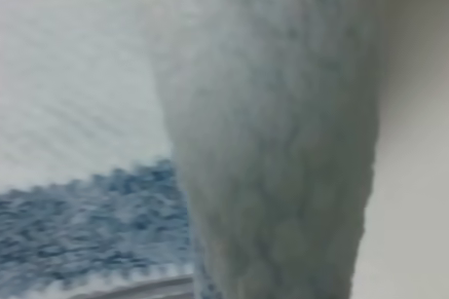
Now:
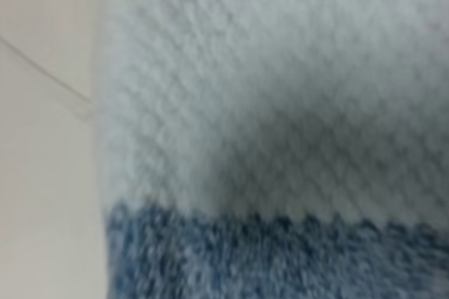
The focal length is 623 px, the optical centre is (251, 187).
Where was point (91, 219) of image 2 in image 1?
out of view
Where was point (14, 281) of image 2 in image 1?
out of view
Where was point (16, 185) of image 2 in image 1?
out of view
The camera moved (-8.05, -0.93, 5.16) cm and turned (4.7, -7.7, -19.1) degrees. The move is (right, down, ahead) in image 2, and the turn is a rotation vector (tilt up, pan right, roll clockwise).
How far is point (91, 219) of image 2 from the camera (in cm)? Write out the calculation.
In image 1: out of view, so can't triangulate
Depth by eye ≈ 23.0 cm
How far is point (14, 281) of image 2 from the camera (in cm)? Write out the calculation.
In image 1: out of view, so can't triangulate
Depth by eye ≈ 23.8 cm
